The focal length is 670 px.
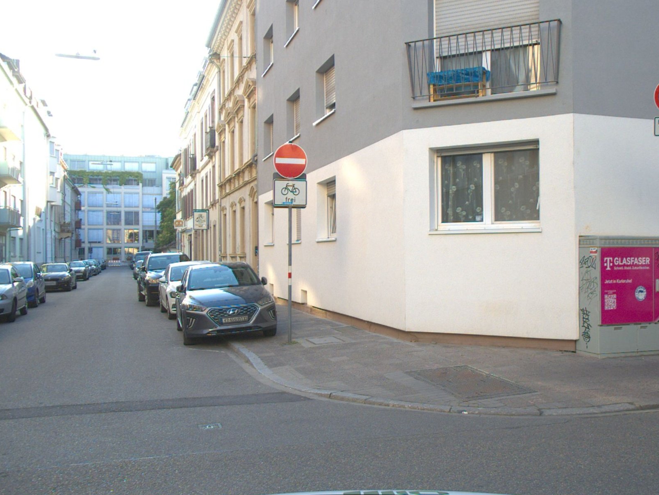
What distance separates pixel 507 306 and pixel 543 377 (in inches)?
81.5

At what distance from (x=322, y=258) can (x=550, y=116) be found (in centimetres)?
736

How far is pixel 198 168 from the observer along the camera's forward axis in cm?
4378

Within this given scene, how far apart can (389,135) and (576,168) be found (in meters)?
3.37

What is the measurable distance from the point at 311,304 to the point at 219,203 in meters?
18.2

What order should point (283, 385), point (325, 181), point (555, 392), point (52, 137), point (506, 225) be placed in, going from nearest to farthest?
point (555, 392)
point (283, 385)
point (506, 225)
point (325, 181)
point (52, 137)

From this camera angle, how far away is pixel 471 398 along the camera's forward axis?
24.2ft

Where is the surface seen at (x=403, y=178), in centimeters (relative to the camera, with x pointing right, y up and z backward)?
(123, 109, -1108)

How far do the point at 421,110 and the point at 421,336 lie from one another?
3.55m

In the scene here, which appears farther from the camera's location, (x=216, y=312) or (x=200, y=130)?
(x=200, y=130)

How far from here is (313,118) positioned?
16.5 metres

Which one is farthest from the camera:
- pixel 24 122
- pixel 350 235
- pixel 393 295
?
pixel 24 122

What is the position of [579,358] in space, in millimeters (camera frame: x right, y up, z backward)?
(3504, -1486, -9196)

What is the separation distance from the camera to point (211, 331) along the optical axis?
1222 centimetres

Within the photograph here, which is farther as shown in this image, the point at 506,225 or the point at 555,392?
the point at 506,225

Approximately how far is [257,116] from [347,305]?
13018 mm

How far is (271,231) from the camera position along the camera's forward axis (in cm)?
2251

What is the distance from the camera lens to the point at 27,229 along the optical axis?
52696 mm

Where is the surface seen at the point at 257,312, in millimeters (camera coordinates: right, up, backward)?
(-1332, -1148, -12441)

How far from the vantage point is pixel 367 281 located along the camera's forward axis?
12903 mm

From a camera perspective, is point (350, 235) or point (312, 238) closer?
point (350, 235)

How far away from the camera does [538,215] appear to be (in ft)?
33.8

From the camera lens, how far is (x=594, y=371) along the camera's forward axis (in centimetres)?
853
